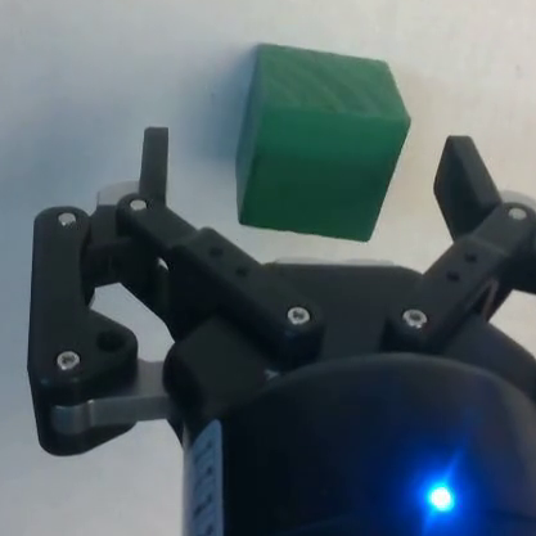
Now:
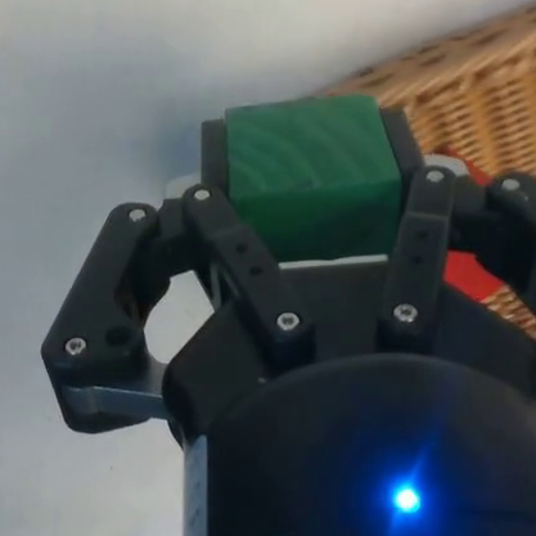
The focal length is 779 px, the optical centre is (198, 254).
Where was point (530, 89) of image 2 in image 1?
out of view
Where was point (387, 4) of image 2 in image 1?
out of view
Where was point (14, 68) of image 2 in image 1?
hidden
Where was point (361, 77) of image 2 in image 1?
out of view
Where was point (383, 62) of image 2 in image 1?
out of view
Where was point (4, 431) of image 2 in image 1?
out of view
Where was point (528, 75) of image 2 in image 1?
out of view
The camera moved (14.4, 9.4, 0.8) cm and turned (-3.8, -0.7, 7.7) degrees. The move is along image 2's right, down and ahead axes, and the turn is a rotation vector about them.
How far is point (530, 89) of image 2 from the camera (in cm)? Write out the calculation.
Match in image 1: out of view, so can't triangulate
Depth ≈ 37.6 cm
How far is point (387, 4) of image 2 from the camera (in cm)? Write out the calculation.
Match in image 1: out of view, so can't triangulate
Depth ≈ 35.8 cm
